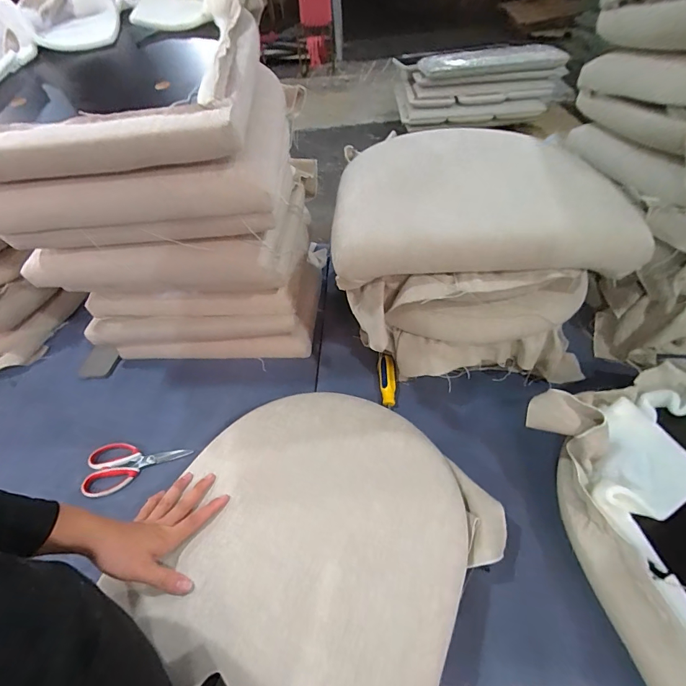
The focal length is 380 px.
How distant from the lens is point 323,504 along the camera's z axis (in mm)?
534

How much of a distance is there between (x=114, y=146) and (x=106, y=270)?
0.869 ft

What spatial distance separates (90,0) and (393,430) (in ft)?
2.991

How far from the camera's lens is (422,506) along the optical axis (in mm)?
515

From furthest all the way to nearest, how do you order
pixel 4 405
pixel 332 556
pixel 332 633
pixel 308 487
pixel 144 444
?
pixel 4 405
pixel 144 444
pixel 308 487
pixel 332 556
pixel 332 633

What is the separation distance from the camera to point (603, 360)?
2.606 feet

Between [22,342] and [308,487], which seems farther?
[22,342]

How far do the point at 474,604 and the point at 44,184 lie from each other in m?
0.842

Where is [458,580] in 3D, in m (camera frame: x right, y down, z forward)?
(0.139, 0.286, 0.460)

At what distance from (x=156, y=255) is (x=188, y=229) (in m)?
0.113

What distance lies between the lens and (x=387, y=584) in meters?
0.459

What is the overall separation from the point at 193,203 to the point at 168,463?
46.8 centimetres

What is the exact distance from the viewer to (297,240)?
0.824m

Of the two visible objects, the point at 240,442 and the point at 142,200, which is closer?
the point at 142,200

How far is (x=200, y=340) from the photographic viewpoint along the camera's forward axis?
0.846 meters

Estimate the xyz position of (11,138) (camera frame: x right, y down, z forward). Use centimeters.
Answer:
(-44.6, -27.6, 51.5)

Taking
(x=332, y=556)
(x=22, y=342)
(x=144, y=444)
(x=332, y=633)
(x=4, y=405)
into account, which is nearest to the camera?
(x=332, y=633)

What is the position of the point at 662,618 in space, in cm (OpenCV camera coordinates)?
(37.5, 32.4, 45.0)

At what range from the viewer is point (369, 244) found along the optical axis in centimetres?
55.6

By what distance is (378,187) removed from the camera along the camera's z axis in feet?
2.230

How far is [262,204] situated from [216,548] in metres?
0.492

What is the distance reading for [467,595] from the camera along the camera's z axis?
0.538 metres

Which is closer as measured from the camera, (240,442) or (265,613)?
(265,613)
